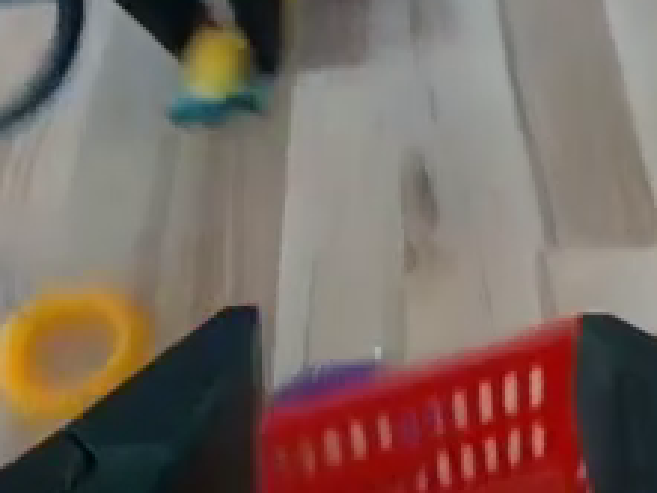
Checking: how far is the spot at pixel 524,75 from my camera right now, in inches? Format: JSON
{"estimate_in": 15.1}
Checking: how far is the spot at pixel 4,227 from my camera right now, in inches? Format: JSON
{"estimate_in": 14.7}
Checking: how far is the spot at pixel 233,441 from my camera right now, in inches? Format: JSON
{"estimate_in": 3.5}
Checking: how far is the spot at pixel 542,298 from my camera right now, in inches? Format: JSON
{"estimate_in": 12.6}
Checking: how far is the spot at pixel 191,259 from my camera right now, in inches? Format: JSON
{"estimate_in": 13.8}
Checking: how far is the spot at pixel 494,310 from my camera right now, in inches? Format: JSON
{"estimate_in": 12.6}
